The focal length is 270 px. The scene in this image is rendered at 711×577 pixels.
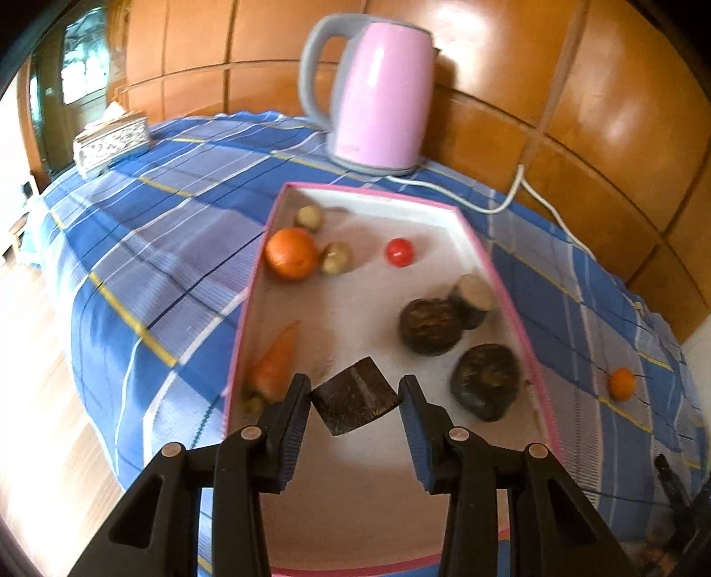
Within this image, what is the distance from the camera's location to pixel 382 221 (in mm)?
275

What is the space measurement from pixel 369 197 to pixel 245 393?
0.728 ft

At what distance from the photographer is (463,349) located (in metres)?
0.189

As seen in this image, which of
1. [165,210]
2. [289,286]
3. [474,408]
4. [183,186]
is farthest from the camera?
[183,186]

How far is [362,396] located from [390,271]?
143 millimetres

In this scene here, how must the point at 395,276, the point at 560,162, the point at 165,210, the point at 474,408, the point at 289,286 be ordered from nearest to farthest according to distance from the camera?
the point at 474,408 → the point at 289,286 → the point at 395,276 → the point at 165,210 → the point at 560,162

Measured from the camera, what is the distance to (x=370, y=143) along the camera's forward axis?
32.0 centimetres

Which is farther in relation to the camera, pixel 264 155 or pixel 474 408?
pixel 264 155

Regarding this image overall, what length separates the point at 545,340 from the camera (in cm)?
22.2

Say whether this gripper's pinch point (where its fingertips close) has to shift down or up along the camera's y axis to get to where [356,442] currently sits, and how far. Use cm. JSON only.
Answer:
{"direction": "down", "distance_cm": 3.8}

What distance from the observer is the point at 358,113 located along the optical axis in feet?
0.959

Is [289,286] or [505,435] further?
[289,286]

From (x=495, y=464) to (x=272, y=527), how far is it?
109 millimetres

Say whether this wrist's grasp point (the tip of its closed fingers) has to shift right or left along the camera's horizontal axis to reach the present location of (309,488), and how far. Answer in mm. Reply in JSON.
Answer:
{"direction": "left", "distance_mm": 22}

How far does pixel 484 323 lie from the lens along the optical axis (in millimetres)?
207

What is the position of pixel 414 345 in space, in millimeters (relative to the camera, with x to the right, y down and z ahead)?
(39, 23, 170)

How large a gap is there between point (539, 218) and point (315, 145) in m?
0.428

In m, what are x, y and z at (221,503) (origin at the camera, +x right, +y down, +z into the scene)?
(-0.030, 0.044, 0.045)

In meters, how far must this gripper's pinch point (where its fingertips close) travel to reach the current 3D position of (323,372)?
0.035

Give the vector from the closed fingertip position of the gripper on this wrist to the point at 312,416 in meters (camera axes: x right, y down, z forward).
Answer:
(-0.022, 0.025, 0.011)

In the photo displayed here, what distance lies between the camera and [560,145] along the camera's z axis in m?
0.329

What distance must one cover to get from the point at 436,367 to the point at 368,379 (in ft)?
0.280

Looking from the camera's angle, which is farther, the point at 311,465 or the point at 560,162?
the point at 560,162

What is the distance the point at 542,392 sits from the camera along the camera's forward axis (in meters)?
0.144

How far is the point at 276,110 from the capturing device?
52.8 centimetres

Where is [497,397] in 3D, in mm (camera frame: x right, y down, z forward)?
(86, 53, 141)

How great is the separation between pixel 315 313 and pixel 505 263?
0.774 ft
